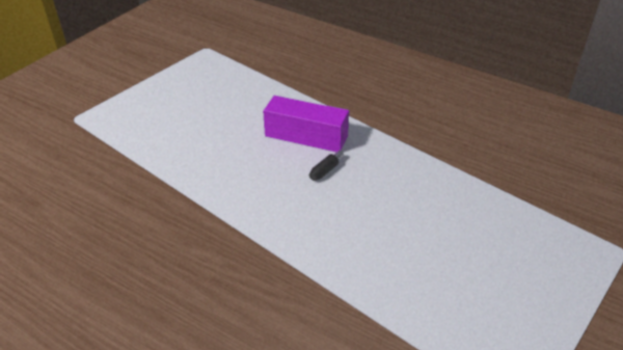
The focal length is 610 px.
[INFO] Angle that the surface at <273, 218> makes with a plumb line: 90°
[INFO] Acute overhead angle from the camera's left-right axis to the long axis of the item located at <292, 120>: 19°
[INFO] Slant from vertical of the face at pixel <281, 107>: 90°
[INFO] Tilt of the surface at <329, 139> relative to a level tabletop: 90°
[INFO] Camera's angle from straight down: 48°
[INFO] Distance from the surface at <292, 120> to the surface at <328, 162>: 6.3 centimetres
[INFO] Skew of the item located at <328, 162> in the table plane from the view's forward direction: 40°
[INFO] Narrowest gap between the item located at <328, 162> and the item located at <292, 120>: 0.5 centimetres
